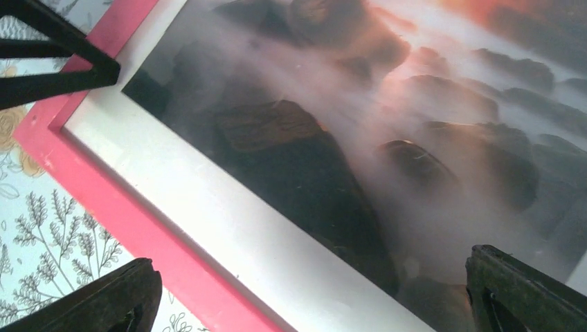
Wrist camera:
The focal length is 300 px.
Looking through the camera, the pink rail located at (187, 277) is about 6 in away.
The spot at pixel (249, 185) appears at a camera distance of 7 in.
Looking through the camera, the spot at pixel (275, 265) is about 6 in away.
